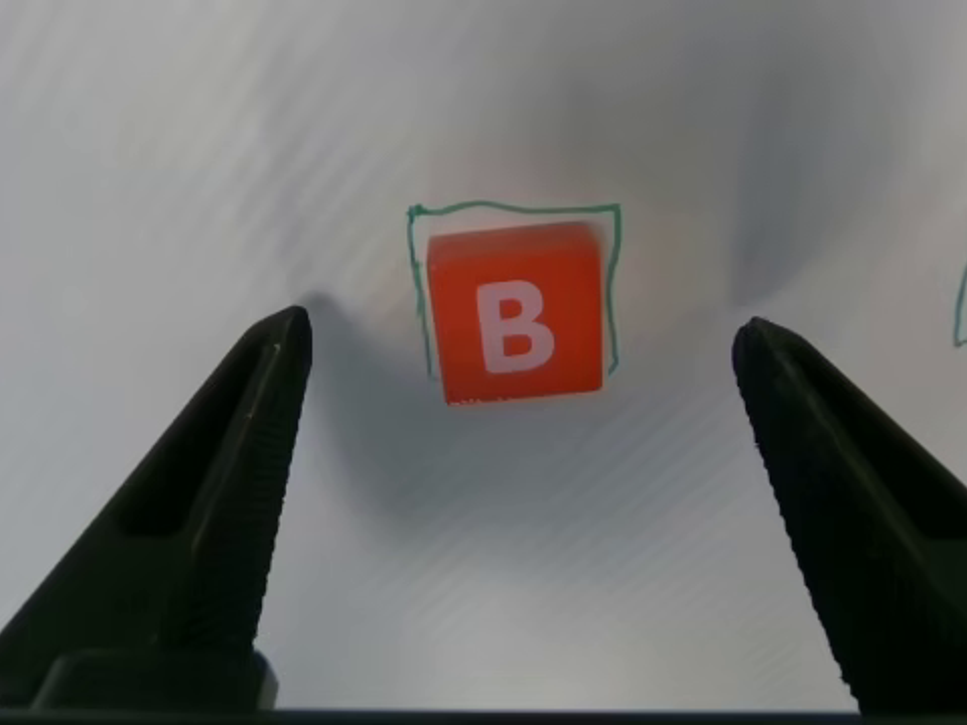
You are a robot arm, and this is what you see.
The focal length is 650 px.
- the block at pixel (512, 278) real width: 3 centimeters.
